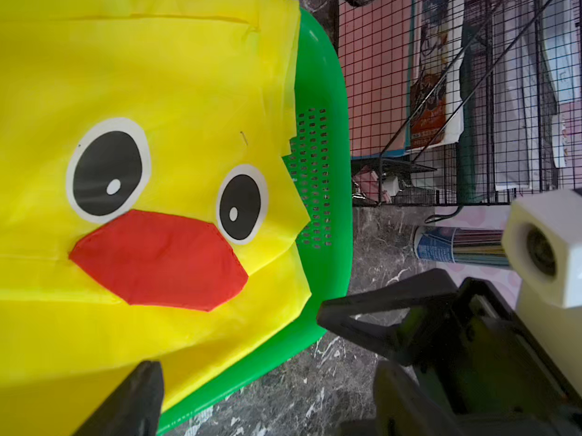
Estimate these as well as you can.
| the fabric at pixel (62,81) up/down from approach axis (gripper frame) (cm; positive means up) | 6.7 |
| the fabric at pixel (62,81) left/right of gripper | left |
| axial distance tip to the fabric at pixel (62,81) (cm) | 10.0 |
